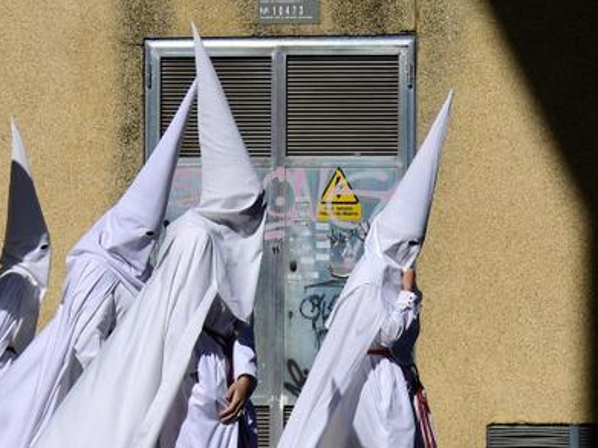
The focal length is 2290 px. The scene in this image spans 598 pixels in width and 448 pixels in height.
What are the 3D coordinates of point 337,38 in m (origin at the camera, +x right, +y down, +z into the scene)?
(0.20, -0.98, 12.15)

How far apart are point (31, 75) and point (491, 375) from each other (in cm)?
291

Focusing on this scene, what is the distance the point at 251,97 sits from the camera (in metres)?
12.2

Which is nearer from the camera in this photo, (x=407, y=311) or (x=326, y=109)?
(x=407, y=311)

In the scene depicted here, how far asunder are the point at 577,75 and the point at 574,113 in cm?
20

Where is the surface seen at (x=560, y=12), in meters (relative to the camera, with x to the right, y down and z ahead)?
(1.36, -1.10, 11.94)

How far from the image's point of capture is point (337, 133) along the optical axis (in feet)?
39.8

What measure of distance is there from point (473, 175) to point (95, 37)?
2.13 meters

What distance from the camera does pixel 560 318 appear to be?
39.1 feet

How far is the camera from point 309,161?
1216cm

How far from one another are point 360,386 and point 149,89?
2651 millimetres

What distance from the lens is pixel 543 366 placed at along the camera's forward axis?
11.9 m

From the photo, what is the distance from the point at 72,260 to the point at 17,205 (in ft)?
3.68

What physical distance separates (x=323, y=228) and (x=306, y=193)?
0.71 feet

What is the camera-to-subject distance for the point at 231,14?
40.1ft

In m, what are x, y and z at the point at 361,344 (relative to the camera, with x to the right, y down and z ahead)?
(0.28, 0.54, 10.21)

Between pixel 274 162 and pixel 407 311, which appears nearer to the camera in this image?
pixel 407 311

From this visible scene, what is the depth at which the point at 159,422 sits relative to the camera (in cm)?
865

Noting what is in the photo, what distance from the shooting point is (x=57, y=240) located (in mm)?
12225

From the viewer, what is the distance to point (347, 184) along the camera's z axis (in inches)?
478
